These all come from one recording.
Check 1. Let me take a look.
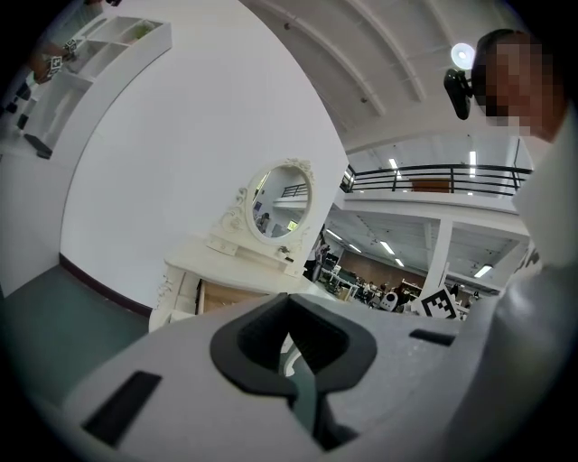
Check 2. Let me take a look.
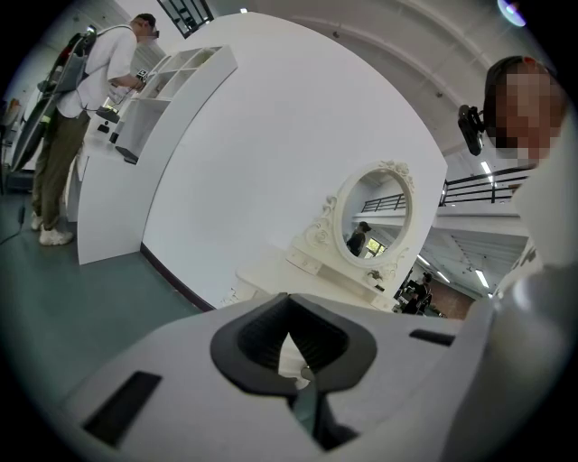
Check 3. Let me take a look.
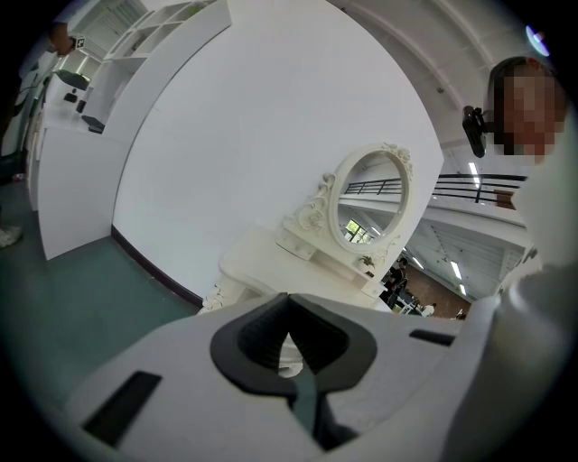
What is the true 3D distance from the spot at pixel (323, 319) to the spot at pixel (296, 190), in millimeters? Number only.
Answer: 641
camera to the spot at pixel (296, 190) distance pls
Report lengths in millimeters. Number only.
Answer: 663
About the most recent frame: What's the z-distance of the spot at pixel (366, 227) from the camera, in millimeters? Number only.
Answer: 729
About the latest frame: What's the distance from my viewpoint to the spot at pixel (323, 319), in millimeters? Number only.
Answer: 69
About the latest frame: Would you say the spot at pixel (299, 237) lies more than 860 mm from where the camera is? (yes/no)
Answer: no
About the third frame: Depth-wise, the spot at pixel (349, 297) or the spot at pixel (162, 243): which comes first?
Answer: spot at pixel (349, 297)
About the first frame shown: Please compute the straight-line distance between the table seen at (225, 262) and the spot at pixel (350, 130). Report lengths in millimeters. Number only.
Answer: 6728
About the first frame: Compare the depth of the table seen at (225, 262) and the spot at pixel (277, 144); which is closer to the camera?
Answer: table seen at (225, 262)
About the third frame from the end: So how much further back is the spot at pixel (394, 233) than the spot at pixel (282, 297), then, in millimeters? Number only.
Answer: 3656
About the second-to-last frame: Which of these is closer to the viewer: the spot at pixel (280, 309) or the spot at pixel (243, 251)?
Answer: spot at pixel (280, 309)
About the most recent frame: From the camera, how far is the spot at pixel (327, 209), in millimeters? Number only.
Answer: 666
